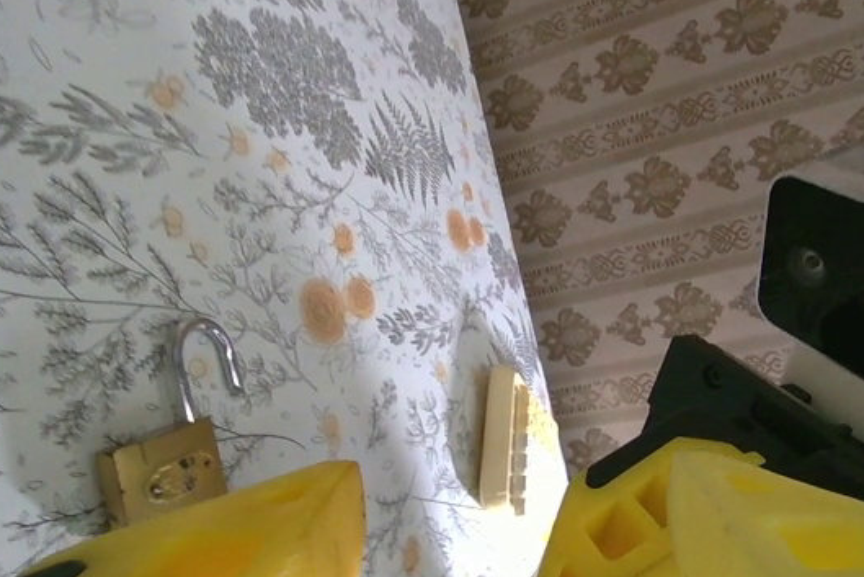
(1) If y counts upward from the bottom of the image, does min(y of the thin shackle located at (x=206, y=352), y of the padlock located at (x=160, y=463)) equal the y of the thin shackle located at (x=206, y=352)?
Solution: no
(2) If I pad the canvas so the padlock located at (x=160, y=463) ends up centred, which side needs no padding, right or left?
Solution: right
